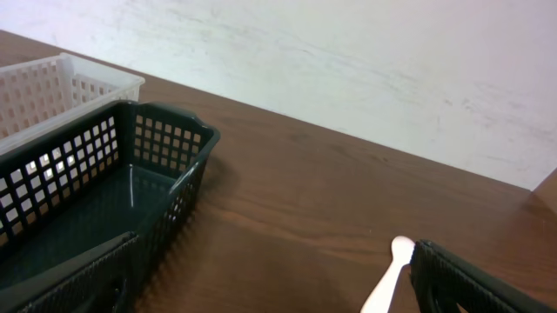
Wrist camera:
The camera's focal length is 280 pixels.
[request] A vertical line starts at the photo's centre and slides sideways. To reach a side edge without ever crossing the black basket located at (109, 172), which way should it slide, right or left?
[reply] Right
[request] After spinning the image half a turn, is the white plastic spoon located at (401, 260) on the right-hand side?
[reply] No
